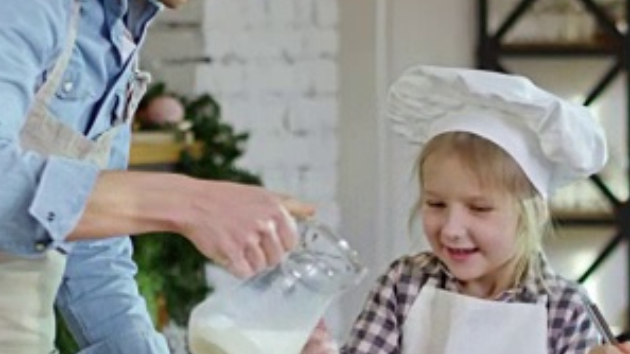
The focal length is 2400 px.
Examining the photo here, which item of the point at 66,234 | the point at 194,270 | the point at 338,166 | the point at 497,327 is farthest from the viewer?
the point at 338,166

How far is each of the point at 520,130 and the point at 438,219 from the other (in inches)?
6.9

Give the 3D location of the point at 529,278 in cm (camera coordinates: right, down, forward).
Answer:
(31, 15, 349)

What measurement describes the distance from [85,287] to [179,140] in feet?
8.47

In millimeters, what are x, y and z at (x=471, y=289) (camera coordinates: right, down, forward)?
(230, 165, 3518)

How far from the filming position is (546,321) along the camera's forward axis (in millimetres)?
3436

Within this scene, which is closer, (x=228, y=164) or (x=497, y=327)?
(x=497, y=327)

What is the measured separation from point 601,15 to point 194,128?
87.4 inches

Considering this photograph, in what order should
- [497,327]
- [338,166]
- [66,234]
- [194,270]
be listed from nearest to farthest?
[66,234], [497,327], [194,270], [338,166]

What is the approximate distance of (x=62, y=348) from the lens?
527cm

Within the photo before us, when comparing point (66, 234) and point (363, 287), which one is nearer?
point (66, 234)

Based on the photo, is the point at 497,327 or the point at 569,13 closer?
the point at 497,327

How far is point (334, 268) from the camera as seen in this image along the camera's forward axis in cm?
269

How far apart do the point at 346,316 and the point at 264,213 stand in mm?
4114

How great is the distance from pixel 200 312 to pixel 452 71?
0.88 m

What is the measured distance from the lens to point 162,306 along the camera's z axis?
5590mm

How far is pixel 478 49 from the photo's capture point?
7563 millimetres

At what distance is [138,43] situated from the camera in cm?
310

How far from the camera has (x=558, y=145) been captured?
11.2 ft

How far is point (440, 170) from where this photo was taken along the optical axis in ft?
11.4

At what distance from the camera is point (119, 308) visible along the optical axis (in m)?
3.21

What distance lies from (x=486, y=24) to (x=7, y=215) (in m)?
5.06

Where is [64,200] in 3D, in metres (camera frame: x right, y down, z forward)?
(-0.27, 0.02, 2.58)
